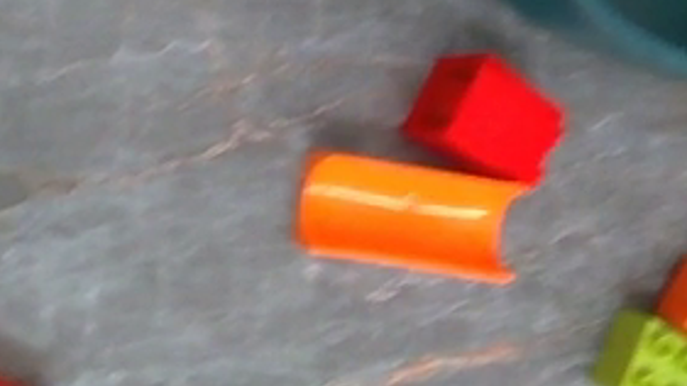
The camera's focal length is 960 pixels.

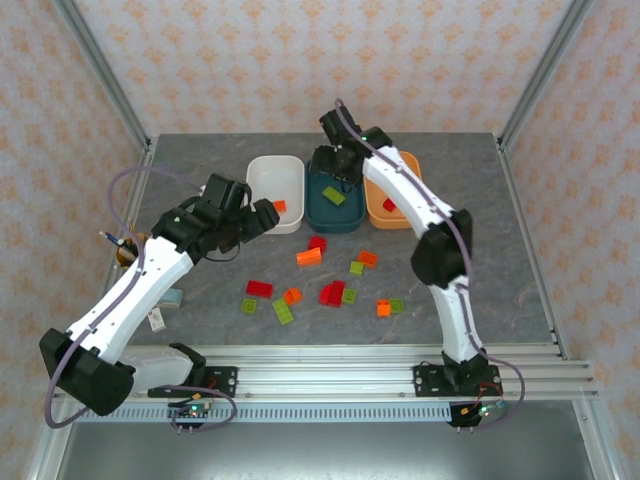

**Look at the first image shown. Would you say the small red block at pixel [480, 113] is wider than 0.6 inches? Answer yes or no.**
Yes

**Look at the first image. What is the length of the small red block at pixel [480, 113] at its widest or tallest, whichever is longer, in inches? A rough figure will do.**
2 inches end to end.

